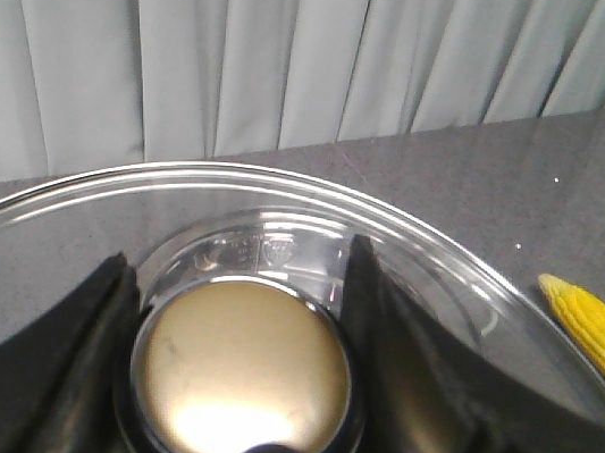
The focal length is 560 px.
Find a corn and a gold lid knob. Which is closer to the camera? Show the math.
Corn: at (585, 315), depth ~ 51.6 cm
Gold lid knob: at (242, 368), depth ~ 9.5 cm
Compare the depths: 9.5 < 51.6
Answer: gold lid knob
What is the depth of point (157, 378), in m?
0.092
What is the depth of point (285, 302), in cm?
10.8
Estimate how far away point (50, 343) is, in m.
0.081
